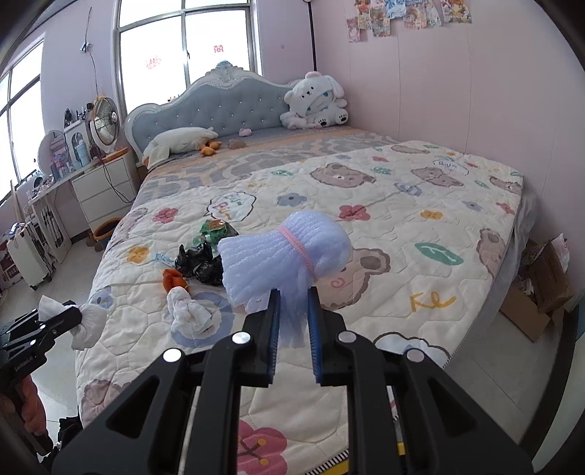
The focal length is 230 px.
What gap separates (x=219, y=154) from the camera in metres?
1.336

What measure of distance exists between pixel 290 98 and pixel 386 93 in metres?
0.911

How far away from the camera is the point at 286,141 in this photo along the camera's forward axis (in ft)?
4.911

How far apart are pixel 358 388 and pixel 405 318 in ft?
0.922

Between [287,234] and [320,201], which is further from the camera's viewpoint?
[320,201]

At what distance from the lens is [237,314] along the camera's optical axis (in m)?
0.309

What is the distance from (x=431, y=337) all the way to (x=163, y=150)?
1906mm

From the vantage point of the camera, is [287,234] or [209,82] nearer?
[287,234]

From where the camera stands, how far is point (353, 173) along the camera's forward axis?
2.577 ft

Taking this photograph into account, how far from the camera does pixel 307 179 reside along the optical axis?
75.0 cm

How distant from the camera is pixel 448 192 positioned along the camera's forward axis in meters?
0.632

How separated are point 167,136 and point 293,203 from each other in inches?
60.92

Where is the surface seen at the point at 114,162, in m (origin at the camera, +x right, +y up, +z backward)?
(-1.460, 0.612, -1.317)

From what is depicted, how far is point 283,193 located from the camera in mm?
660

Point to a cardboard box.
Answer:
(538,292)

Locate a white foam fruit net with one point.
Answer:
(285,256)

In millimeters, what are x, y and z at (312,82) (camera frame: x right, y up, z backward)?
(173, 1432, -1723)

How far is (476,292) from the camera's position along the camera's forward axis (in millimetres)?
290

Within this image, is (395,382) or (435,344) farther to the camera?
(435,344)
